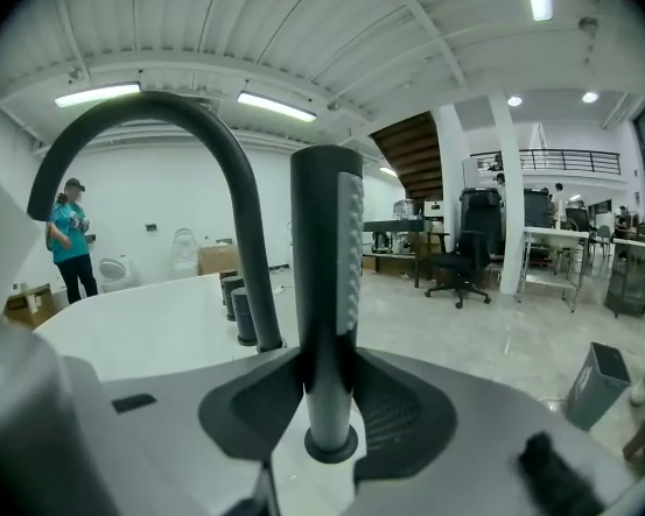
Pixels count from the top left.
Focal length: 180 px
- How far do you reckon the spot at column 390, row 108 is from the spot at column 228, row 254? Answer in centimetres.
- About 355.3 centimetres.
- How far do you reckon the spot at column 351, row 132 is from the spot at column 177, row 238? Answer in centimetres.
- About 378.1 centimetres.
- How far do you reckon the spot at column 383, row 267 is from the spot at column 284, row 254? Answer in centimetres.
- About 209.9 centimetres.
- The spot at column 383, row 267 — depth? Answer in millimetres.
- About 2975 millimetres.
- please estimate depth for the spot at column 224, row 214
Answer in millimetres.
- About 3009 millimetres.
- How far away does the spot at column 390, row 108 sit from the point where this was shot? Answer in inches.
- About 94.2 inches.
